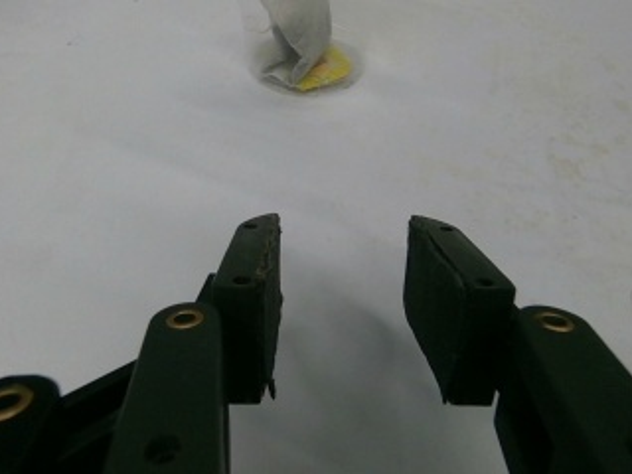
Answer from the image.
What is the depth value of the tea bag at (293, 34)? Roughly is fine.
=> ~15 centimetres
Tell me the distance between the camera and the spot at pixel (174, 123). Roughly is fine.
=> ~16 centimetres
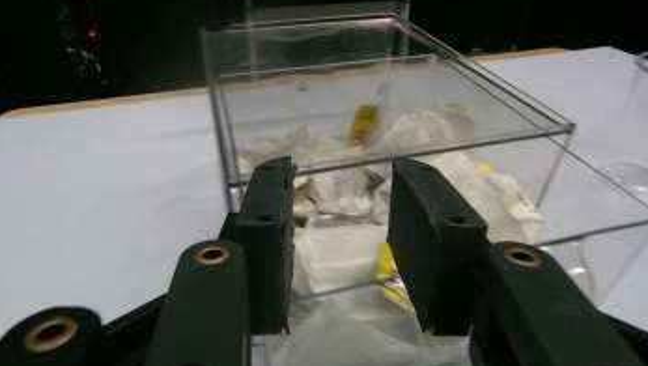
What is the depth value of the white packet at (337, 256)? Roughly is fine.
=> ~18 centimetres
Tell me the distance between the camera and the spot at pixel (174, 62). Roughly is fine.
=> ~172 centimetres
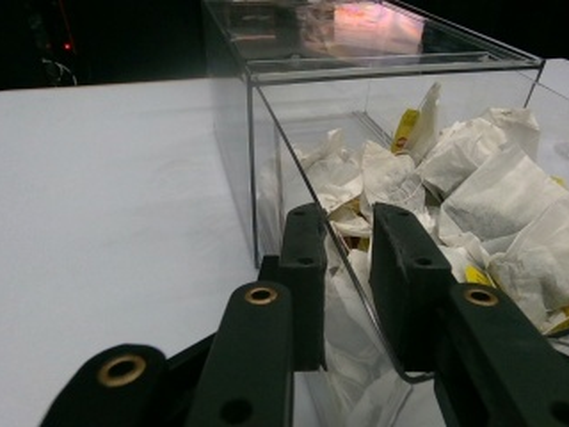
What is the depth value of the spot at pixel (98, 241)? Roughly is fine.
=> ~24 centimetres
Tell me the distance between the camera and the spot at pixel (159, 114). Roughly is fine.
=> ~39 centimetres
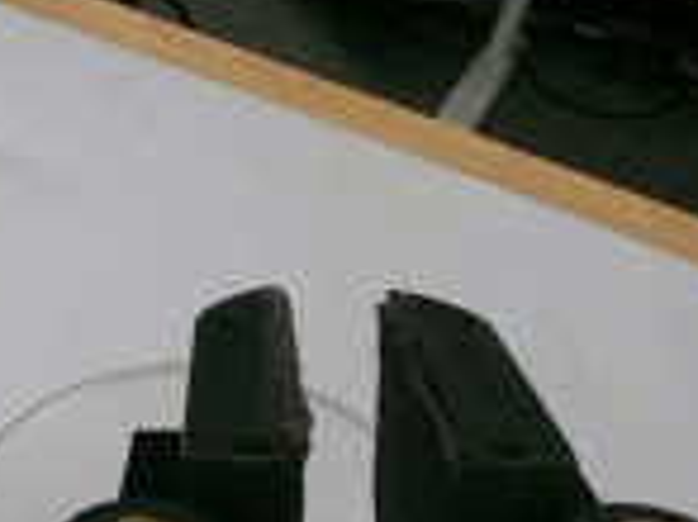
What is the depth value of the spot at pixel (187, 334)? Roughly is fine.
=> ~30 centimetres
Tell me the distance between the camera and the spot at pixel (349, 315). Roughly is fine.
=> ~32 centimetres
